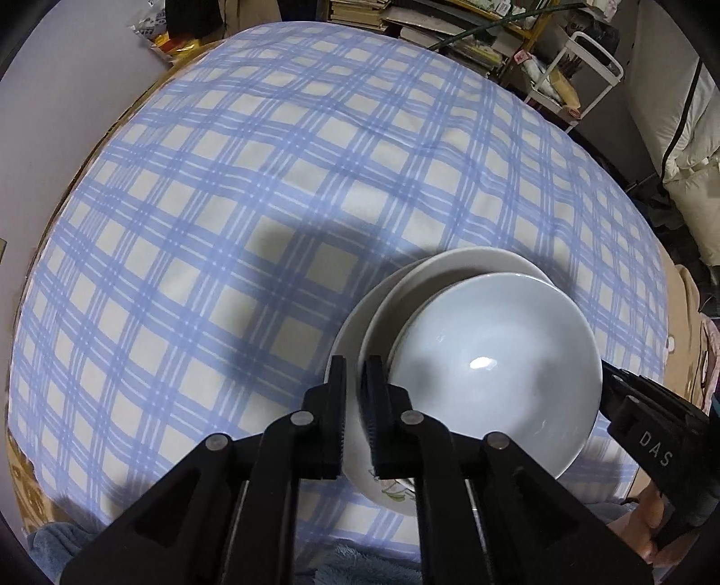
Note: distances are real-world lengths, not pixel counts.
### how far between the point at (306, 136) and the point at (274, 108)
About 5.4 cm

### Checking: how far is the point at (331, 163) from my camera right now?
About 21.0 cm

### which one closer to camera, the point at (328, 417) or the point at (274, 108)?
The point at (328, 417)

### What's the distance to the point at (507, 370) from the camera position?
About 13.3 cm

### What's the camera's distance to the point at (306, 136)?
About 21.2 cm

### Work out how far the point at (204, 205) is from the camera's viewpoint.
About 19.0 cm

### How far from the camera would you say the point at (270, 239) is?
About 19.2 cm

